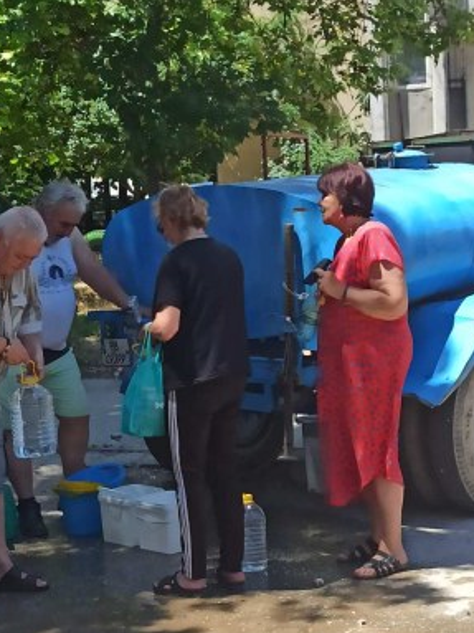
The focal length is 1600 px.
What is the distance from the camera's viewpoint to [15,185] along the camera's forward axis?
17.5 m

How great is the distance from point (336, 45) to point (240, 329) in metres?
7.23

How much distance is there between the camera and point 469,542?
7.26 meters

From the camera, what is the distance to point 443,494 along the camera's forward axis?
7.59 meters

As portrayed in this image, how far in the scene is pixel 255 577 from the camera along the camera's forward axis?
6926 millimetres

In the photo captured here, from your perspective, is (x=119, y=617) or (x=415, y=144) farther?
(x=415, y=144)

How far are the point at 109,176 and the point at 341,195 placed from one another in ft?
36.7

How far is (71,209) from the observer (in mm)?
7581

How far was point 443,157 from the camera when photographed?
35.5ft

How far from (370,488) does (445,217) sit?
1.55 meters

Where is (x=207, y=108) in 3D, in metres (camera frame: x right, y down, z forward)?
(-0.22, -1.54, 11.91)

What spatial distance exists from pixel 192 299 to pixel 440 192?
2004mm

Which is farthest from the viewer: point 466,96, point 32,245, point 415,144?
point 466,96

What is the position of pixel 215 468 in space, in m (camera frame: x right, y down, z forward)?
(-0.09, 0.63, 6.61)

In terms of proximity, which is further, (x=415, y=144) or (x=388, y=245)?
(x=415, y=144)

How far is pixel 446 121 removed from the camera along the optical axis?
859 inches

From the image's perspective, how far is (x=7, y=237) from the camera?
6281 mm

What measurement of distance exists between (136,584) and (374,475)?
1130mm

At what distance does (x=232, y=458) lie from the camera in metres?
6.61

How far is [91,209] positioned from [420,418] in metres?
15.0

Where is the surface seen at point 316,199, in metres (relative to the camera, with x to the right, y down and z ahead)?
(0.37, -0.55, 7.53)

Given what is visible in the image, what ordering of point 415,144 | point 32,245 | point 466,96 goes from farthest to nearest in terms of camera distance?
point 466,96, point 415,144, point 32,245

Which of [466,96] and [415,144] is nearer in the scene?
[415,144]
